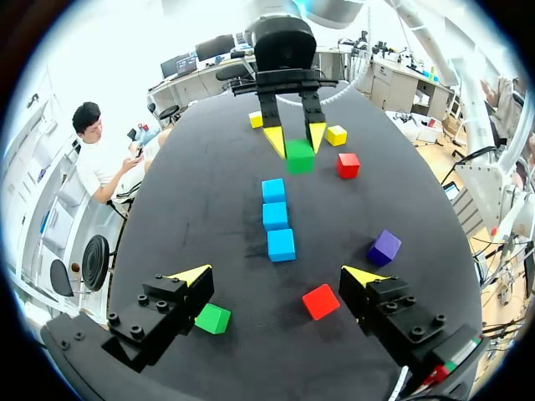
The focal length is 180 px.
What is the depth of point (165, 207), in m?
0.293
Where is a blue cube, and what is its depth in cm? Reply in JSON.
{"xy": [281, 248], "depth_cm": 19.5}
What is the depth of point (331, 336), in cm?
15.4
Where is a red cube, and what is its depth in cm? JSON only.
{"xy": [348, 164], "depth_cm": 25.8}
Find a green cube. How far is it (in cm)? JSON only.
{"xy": [299, 152], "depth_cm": 18.9}
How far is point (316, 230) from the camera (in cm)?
23.5
